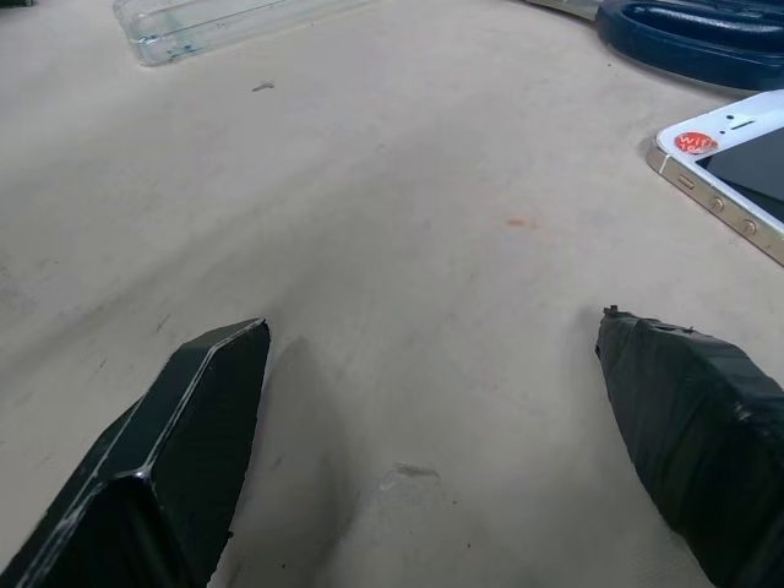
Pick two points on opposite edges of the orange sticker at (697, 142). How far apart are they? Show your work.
Real span ≈ 1.2 cm
Edges: (675, 142), (717, 142)
Span in pixels = 717 − 675 = 42 px
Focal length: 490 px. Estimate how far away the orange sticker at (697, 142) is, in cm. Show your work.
Distance from the camera = focal length × real span ÷ span in pixels = 490 × 1.2 ÷ 42 = 14.0 cm
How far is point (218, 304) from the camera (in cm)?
12.0
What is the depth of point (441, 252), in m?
0.127
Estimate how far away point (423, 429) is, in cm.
9.5
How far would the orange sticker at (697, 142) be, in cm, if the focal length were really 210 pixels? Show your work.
Distance from the camera = focal length × real span ÷ span in pixels = 210 × 1.2 ÷ 42 = 6.0 cm
